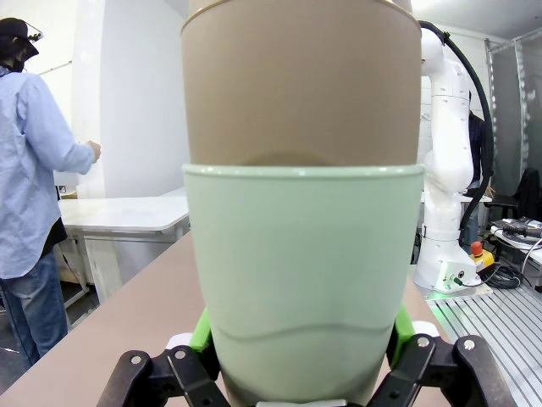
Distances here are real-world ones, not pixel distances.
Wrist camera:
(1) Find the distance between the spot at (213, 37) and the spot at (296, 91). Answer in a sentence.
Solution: The estimated distance from the spot at (296, 91) to the spot at (213, 37) is 2.6 centimetres.
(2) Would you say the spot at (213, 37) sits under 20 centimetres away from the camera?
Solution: yes
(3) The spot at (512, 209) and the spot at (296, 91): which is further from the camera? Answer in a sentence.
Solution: Between the spot at (512, 209) and the spot at (296, 91), the more distant from the lens is the spot at (512, 209).
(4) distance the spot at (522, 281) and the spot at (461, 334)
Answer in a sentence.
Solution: The segment joining the spot at (522, 281) and the spot at (461, 334) has a length of 41.9 centimetres.
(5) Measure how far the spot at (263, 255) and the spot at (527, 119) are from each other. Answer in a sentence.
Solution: The spot at (263, 255) and the spot at (527, 119) sit about 414.3 centimetres from each other.
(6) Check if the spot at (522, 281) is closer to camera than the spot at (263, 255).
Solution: no
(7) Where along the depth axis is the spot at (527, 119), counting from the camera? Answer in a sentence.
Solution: The z-distance from the camera to the spot at (527, 119) is 264.2 centimetres.
